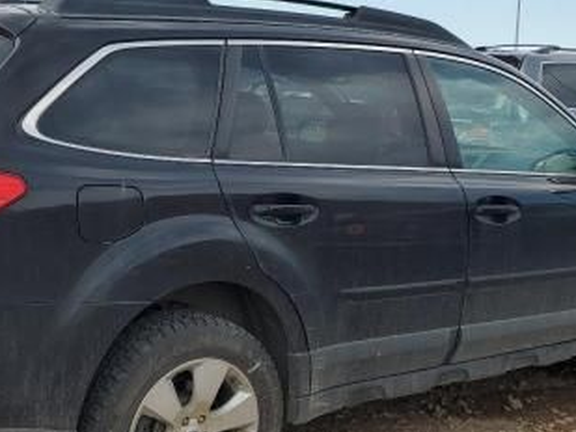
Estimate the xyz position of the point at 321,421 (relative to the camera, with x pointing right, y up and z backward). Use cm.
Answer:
(14, -87, -421)

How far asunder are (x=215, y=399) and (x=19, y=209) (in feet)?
2.89

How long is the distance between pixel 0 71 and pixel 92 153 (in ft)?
1.10

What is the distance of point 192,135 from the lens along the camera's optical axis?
3.10 meters

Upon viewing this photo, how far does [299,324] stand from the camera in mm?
3270

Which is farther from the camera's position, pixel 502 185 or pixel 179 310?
pixel 502 185

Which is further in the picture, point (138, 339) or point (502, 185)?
point (502, 185)

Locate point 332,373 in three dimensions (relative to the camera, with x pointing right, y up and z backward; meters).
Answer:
(0.15, -0.54, -3.42)

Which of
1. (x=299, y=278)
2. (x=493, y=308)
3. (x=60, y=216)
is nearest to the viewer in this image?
(x=60, y=216)

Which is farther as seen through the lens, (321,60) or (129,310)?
(321,60)

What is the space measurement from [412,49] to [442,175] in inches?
19.9

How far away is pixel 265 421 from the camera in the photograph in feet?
10.5

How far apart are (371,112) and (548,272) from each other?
109 centimetres

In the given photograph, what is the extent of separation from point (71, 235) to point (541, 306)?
2.18 m

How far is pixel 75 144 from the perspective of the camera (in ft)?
9.26

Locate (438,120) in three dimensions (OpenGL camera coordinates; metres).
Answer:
(0.57, 0.36, -3.84)

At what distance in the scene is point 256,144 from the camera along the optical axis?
10.6 feet

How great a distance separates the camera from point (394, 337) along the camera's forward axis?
3.58 meters

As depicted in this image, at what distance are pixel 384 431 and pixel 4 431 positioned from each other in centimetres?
191

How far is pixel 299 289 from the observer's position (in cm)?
323

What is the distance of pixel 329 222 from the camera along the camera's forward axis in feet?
10.9

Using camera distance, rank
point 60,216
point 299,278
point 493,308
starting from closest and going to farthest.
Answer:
point 60,216, point 299,278, point 493,308

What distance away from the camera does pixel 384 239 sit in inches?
137
